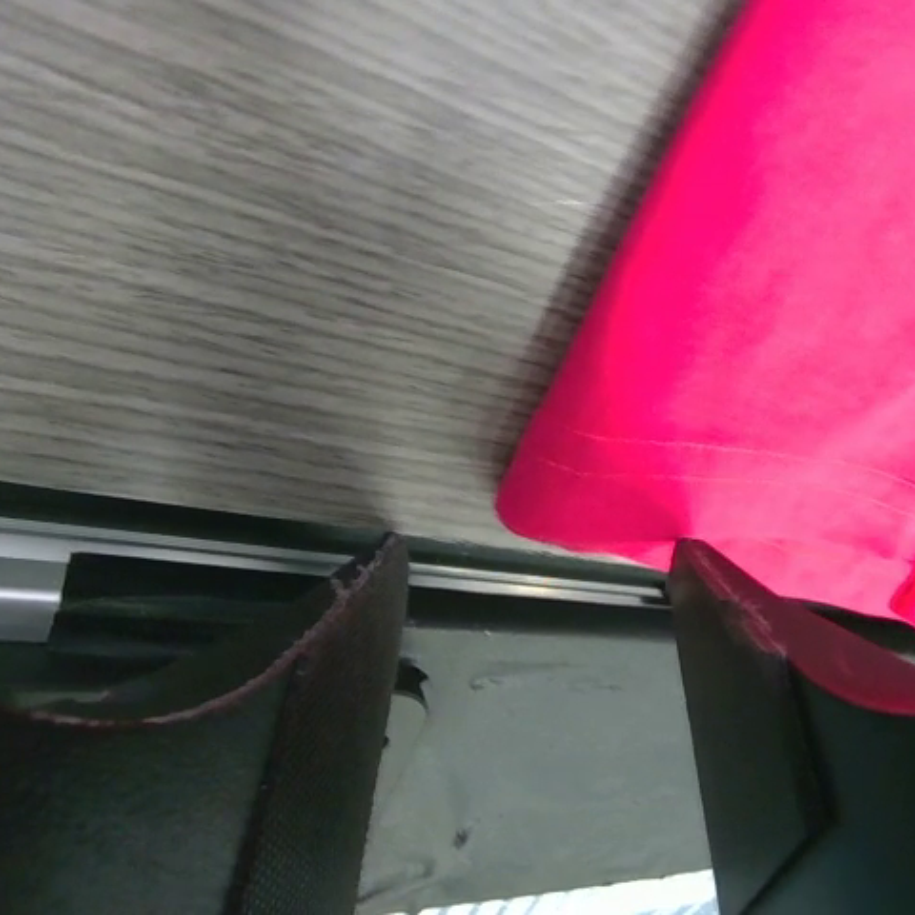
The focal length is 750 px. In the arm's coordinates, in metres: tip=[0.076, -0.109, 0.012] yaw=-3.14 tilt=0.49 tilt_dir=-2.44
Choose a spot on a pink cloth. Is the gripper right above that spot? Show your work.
Pink cloth: at (866, 363)
Spot straight below the gripper: (535, 540)
Offset right in the picture: about 0.074 m
Offset up in the picture: about 0.028 m
Picture right, in the arm's axes = (cos(yaw), sin(yaw)) = (cos(-3.14), sin(-3.14)) = (-1.000, -0.002)
Picture up, in the arm's axes = (-sin(yaw), cos(yaw)) = (0.002, -1.000)
Move = offset right * picture right + offset up * picture up = 0.074 * (-1.000, -0.002) + 0.028 * (0.002, -1.000) = (-0.074, -0.028) m
New position = tip + move = (0.076, -0.109) + (-0.074, -0.028) = (0.002, -0.137) m
Length of the move = sqrt((-0.074)^2 + (-0.028)^2) = 0.079 m
Lined up (within 0.02 m)? 0.079 >= 0.02, so no
